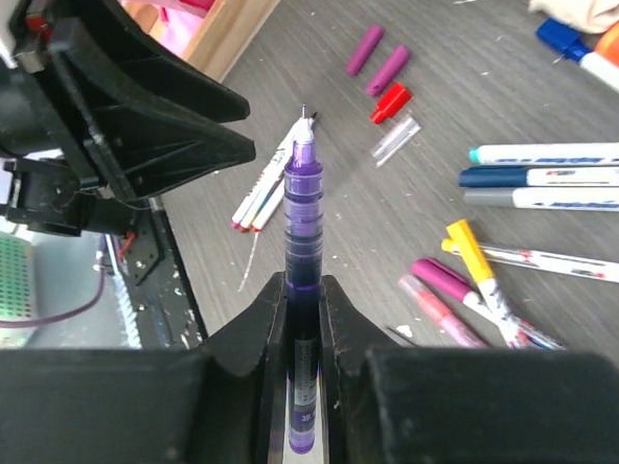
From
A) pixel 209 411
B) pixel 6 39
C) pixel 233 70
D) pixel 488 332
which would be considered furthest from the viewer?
pixel 233 70

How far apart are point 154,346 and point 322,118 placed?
32.4 centimetres

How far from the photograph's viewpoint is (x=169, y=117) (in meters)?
0.217

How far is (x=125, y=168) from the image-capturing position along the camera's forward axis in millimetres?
229

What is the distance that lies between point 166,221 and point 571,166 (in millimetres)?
437

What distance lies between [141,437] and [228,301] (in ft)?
1.284

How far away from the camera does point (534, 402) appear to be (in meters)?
0.032

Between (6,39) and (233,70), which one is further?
(233,70)

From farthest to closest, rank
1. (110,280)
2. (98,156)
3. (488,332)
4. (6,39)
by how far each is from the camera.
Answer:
(110,280)
(488,332)
(98,156)
(6,39)

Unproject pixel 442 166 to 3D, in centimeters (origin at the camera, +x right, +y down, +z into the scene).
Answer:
(9.3, -4.6, 28.6)

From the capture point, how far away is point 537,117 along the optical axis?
0.251m

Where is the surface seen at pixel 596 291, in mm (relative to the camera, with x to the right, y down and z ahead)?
(155, 32, 219)

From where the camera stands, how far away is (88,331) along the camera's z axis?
59.6 centimetres

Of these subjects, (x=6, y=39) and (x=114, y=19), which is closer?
(x=6, y=39)

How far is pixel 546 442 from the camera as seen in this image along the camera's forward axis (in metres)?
0.030

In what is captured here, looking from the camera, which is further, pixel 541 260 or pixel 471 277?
pixel 471 277

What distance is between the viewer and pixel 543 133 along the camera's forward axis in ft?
0.813

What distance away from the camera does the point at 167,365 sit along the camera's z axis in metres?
0.034

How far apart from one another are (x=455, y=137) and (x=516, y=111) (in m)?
0.040

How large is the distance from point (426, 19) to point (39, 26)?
0.258 meters

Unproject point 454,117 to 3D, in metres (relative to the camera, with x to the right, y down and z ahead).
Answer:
(0.101, -0.080, 0.287)

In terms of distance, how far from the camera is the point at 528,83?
25.8 cm

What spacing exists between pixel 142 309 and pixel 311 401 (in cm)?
43.7
